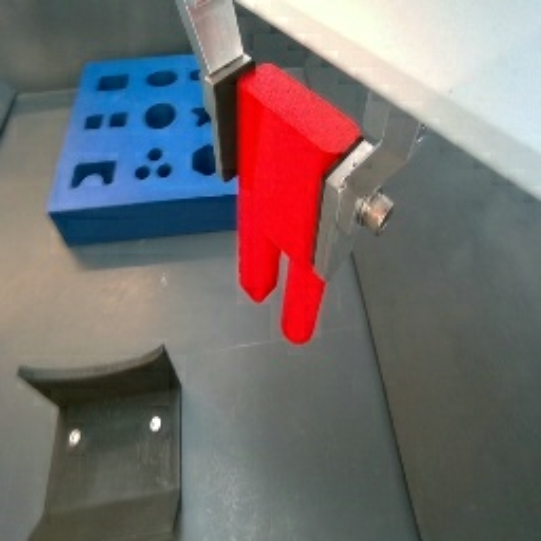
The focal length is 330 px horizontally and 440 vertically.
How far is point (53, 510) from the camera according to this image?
286 millimetres

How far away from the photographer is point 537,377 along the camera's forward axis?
243mm

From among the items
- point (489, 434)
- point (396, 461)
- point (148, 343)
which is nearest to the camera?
point (489, 434)

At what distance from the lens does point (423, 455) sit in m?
0.29

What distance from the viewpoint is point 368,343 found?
0.36 m

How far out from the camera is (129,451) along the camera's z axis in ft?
1.01

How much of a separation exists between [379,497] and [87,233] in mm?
388

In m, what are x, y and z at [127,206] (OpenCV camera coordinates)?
(-0.158, -0.056, 0.382)

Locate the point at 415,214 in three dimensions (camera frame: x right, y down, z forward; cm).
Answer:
(16.1, -4.5, 35.0)

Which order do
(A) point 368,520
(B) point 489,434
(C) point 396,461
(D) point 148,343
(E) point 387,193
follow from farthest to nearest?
(E) point 387,193 → (D) point 148,343 → (C) point 396,461 → (A) point 368,520 → (B) point 489,434

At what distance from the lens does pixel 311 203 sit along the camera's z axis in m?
0.12

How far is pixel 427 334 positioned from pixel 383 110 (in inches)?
10.18

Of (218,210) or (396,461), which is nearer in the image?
(396,461)

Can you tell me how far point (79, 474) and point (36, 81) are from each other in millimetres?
492

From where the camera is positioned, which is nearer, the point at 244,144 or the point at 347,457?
the point at 244,144

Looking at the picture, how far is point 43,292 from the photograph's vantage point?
38.7 cm

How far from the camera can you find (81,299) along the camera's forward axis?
38.4 centimetres

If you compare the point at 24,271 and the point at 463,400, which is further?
the point at 24,271

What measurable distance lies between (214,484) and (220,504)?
13 mm

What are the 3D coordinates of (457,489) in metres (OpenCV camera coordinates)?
(0.157, 0.133, 0.265)

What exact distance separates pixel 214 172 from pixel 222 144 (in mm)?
321

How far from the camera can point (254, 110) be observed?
124mm

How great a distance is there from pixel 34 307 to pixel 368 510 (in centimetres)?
39.1
